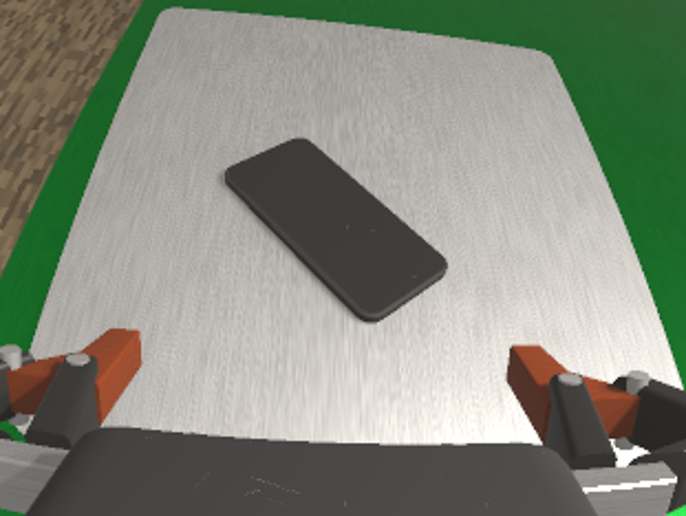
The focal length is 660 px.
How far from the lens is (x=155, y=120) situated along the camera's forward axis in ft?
1.448

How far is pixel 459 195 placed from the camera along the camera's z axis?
1.423 ft

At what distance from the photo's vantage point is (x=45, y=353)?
312mm

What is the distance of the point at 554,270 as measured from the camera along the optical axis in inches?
15.76

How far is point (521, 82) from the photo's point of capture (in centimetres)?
54.0

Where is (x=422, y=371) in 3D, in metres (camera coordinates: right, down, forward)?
(0.042, 0.060, 0.341)

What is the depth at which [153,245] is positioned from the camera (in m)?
0.369

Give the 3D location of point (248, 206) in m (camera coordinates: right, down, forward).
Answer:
(-0.058, -0.031, 0.397)

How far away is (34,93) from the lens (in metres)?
1.507

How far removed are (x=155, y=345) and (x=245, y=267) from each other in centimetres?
7.1

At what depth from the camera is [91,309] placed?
33.5cm
